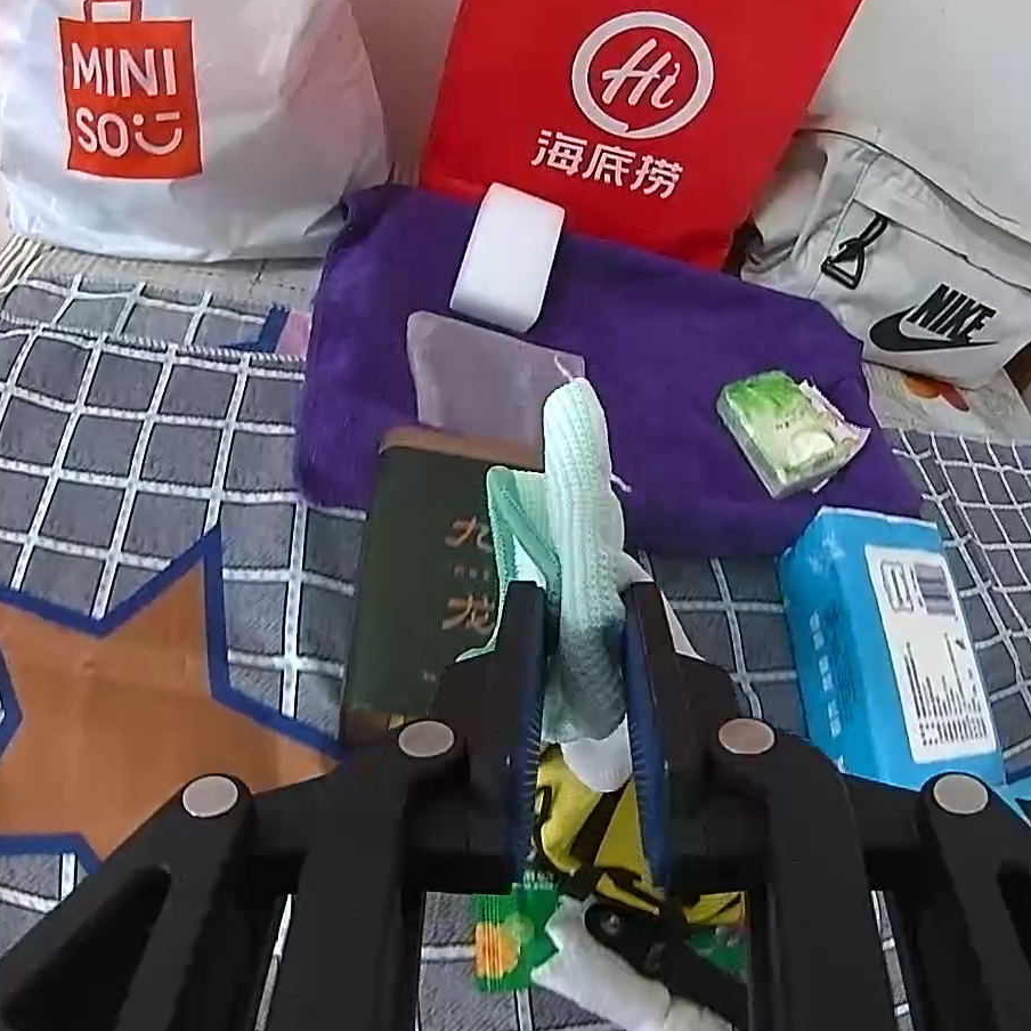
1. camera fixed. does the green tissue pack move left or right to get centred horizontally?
left
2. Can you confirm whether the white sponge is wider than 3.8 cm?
yes
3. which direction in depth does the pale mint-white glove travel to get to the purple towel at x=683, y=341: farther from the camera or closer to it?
farther
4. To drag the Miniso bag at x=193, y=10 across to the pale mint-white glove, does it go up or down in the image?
down
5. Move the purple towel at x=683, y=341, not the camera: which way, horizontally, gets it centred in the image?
left
